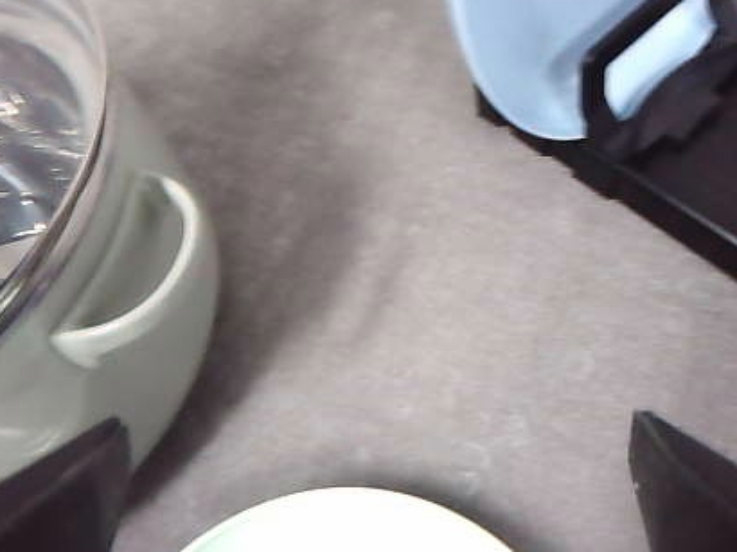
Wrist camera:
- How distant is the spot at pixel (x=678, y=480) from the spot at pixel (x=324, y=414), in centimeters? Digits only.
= 28.0
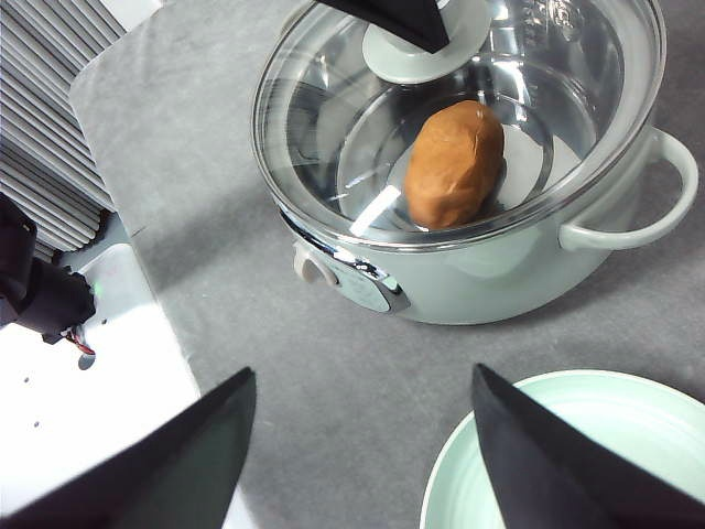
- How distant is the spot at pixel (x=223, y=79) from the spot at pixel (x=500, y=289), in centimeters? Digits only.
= 44.5
